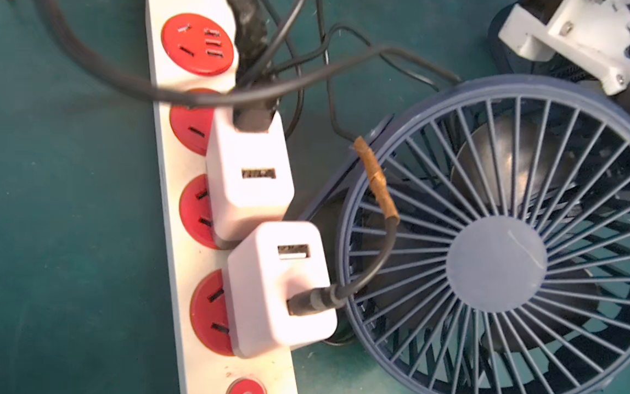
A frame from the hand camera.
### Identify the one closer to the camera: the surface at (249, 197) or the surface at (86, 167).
surface at (249, 197)

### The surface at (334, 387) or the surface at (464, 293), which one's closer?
surface at (464, 293)

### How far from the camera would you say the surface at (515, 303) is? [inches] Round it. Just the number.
6

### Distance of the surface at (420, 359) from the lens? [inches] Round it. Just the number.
6

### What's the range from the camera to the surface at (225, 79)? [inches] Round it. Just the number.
8

